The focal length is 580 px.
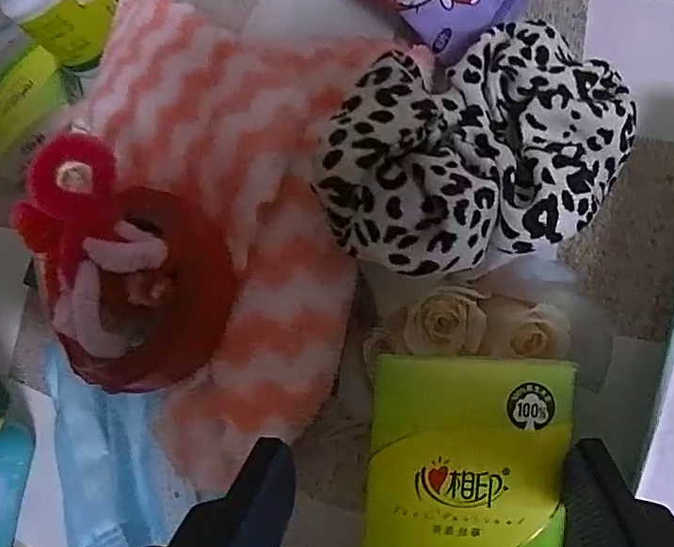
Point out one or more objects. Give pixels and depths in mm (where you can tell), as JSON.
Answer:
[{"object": "red hair tie", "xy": [133, 256]}, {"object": "green tissue pack", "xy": [467, 500], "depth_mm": 116}, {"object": "leopard scrunchie", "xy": [481, 152], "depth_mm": 138}, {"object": "pink zigzag cloth", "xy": [246, 143], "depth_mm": 145}]

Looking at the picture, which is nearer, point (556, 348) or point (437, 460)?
point (437, 460)

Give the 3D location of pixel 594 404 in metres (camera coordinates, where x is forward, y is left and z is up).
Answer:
(0.134, -0.065, -0.033)

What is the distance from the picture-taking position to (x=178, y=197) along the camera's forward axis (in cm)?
14.6

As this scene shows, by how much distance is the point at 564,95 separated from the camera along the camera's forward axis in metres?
0.14

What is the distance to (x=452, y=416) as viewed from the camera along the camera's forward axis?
12.3cm

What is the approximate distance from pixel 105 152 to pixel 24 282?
0.392 feet

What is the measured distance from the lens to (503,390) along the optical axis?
12.1cm

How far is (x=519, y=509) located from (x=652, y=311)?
6.5cm

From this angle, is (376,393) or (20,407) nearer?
(376,393)

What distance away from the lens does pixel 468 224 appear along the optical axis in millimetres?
128

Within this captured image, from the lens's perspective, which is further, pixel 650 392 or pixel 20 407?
pixel 20 407

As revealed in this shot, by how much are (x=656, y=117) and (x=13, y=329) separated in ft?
0.82

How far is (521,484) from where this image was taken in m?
0.11

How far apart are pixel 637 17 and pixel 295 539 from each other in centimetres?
19.7

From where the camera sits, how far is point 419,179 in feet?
0.43

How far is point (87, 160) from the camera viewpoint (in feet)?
0.43

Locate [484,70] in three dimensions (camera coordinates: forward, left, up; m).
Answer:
(0.150, -0.039, 0.057)
